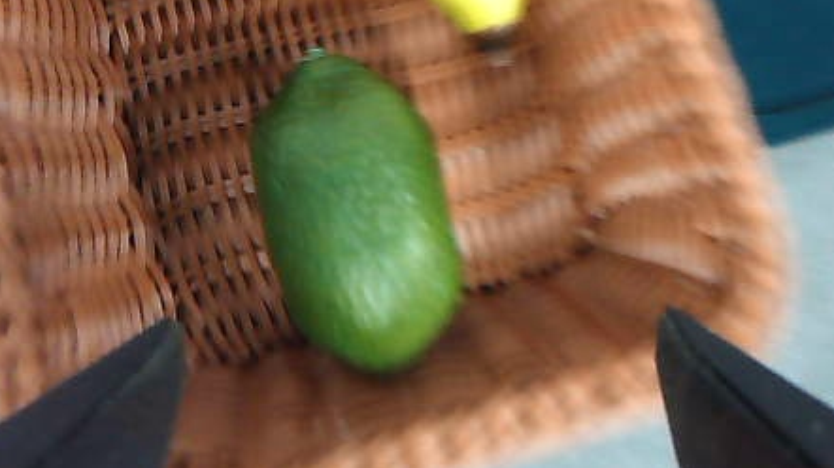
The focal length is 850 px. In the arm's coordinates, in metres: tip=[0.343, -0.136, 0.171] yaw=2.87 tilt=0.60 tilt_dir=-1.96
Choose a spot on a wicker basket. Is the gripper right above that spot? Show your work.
Wicker basket: pixel (638, 133)
Where the gripper would land: (399, 339)
Gap right in the picture ≈ 0.070 m
Gap up in the picture ≈ 0.057 m
Picture right, in the arm's axes = (cos(yaw), sin(yaw)) = (cos(2.87), sin(2.87)) = (-0.963, 0.268)
Picture up, in the arm's axes = (-sin(yaw), cos(yaw)) = (-0.268, -0.963)
Move = gap right × picture right + gap up × picture up = 0.070 × (-0.963, 0.268) + 0.057 × (-0.268, -0.963) = (-0.083, -0.036) m
Target = tip + move = (0.343, -0.136) + (-0.083, -0.036) = (0.260, -0.172) m
Distance to move = √((-0.083)² + (-0.036)²) = 0.090 m
Lined up (within 0.02 m)? 0.090 ≥ 0.02, so no
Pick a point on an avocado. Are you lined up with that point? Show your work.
Avocado: pixel (353, 208)
Where the gripper would land: (399, 339)
Gap right in the picture ≈ -0.012 m
Gap up in the picture ≈ 0.031 m
Picture right, in the arm's axes = (cos(yaw), sin(yaw)) = (cos(2.87), sin(2.87)) = (-0.963, 0.268)
Picture up, in the arm's axes = (-sin(yaw), cos(yaw)) = (-0.268, -0.963)
Move = gap right × picture right + gap up × picture up = -0.012 × (-0.963, 0.268) + 0.031 × (-0.268, -0.963) = (0.003, -0.033) m
Target = tip + move = (0.343, -0.136) + (0.003, -0.033) = (0.346, -0.169) m
Distance to move = √(0.003² + (-0.033)²) = 0.033 m
Lined up (within 0.02 m)? 0.033 ≥ 0.02, so no
